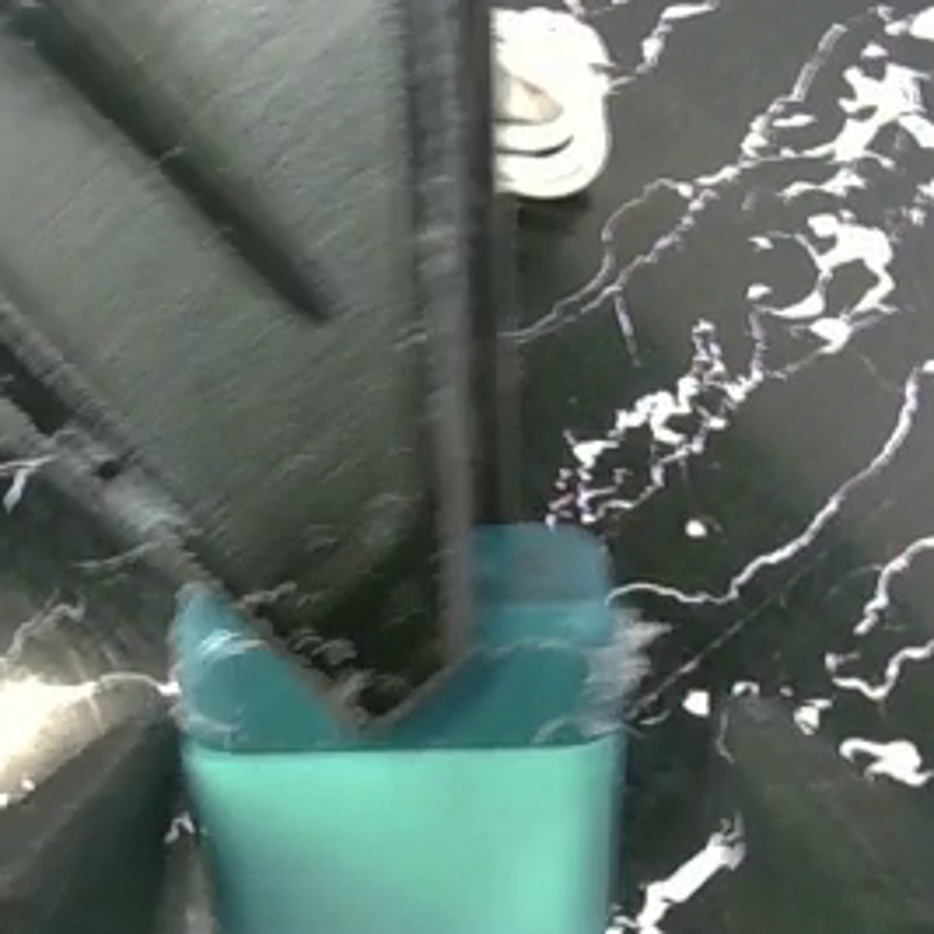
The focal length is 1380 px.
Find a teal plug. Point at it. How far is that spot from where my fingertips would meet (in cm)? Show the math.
Where the fingertips would meet: pixel (452, 732), depth ≈ 14.9 cm
Teal plug: pixel (421, 862), depth ≈ 13.0 cm
Forward = object depth − fingertip depth = 13.0 − 14.9 = -1.9 cm
Right of the fingertips ≈ -0.3 cm
Down from the fingertips ≈ 1.0 cm
Distance = √(forward² + right² + down²) = √((-1.9)² + (-0.3)² + 1.0²) = 2.2 cm
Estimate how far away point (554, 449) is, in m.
0.39
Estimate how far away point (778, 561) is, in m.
0.38
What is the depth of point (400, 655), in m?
0.12
